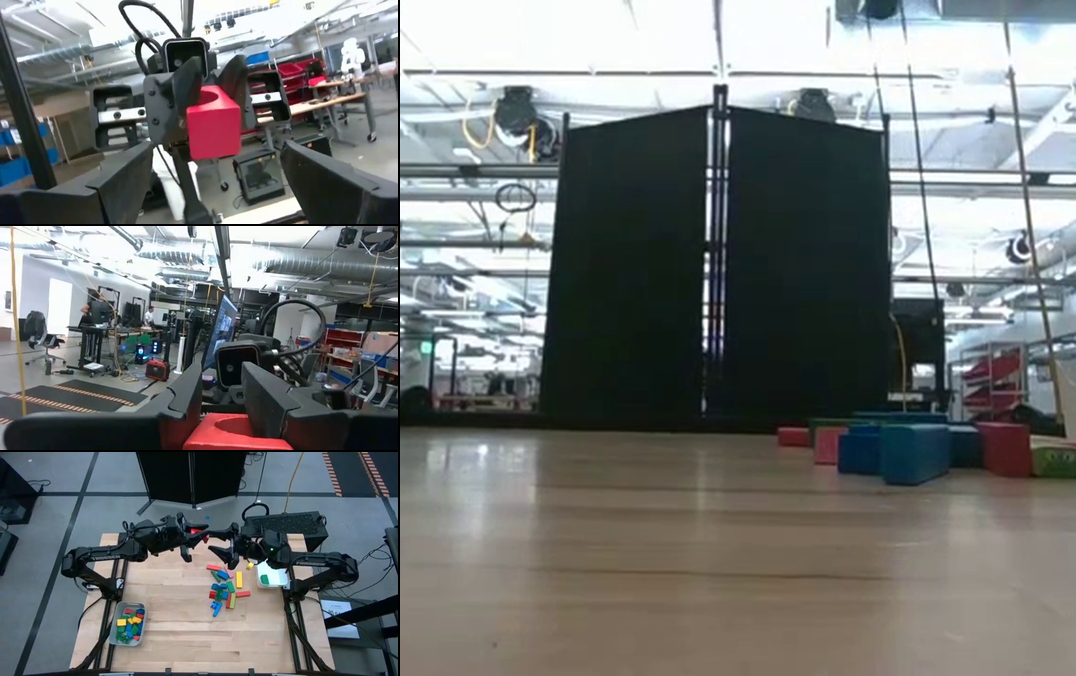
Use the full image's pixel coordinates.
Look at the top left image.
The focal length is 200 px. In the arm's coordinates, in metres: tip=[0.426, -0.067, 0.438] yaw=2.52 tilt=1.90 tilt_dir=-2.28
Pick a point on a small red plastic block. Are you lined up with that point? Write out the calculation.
Small red plastic block: pixel (213, 123)
Going straight down, the gripper lands at: (219, 146)
Gap right in the image ≈ 0.000 m
Gap up in the image ≈ 0.005 m
Image right, in the arm's axes = (cos(yaw), sin(yaw)) = (cos(2.52), sin(2.52)) = (-0.813, 0.582)
Image up, in the arm's axes = (-sin(yaw), cos(yaw)) = (-0.582, -0.813)
Move = gap right * image right + gap up * image up = 0.000 * (-0.813, 0.582) + 0.005 * (-0.582, -0.813) = (-0.003, -0.004) m
New position = tip + move = (0.426, -0.067) + (-0.003, -0.004) = (0.423, -0.071) m
Distance to move = sqrt((-0.003)^2 + (-0.004)^2) = 0.005 m
Lined up (within 0.02 m)? 0.005 < 0.02, so yes
